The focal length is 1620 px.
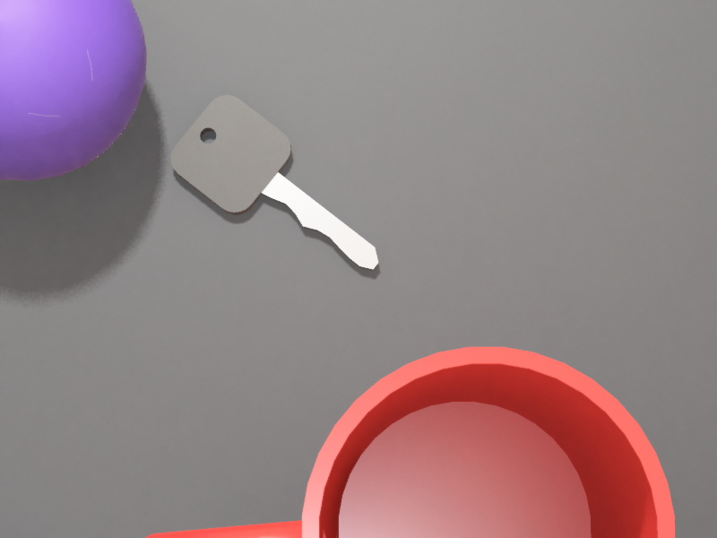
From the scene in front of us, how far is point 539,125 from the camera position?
0.40 m

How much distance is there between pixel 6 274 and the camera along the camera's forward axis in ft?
1.30

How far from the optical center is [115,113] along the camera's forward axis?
0.36m

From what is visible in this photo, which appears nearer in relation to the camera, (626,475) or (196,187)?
(626,475)

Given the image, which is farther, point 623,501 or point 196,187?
point 196,187

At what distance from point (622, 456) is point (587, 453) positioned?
0.144ft

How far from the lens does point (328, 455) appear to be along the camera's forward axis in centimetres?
28.5

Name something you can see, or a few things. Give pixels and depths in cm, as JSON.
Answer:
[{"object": "key", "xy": [254, 172], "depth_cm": 39.4}]

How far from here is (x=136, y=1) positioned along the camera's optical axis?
405mm

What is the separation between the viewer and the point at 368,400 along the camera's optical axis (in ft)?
0.94

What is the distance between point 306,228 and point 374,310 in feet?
0.09

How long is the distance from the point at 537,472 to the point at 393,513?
3.5 cm

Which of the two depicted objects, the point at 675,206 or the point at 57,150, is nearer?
the point at 57,150

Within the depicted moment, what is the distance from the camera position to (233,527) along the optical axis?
0.984 feet

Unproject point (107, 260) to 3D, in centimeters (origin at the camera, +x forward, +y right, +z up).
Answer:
(39.5, -6.1, 0.2)

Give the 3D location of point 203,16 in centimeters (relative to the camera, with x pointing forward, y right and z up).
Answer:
(40.4, -3.9, 6.3)

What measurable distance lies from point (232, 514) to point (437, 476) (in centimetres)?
5.0

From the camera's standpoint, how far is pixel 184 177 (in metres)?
0.39
